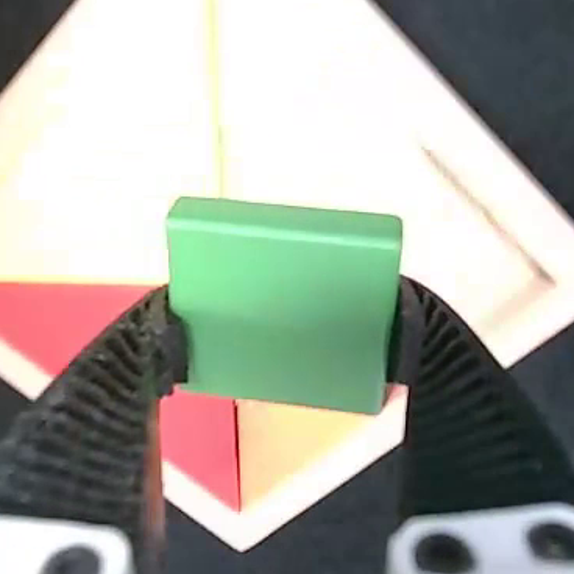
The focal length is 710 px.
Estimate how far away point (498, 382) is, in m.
0.10
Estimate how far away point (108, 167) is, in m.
0.16
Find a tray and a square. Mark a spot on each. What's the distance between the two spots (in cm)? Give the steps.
Tray: at (334, 85), depth ~ 15.1 cm
Square: at (284, 303), depth ~ 11.7 cm
Gap across the image ~ 4.3 cm
Depth gap = 15.1 - 11.7 = 3.4 cm
Distance = sqrt(gap across the image**2 + depth gap**2) = sqrt(4.3**2 + 3.4**2) = 5.5 cm
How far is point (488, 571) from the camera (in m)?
0.07
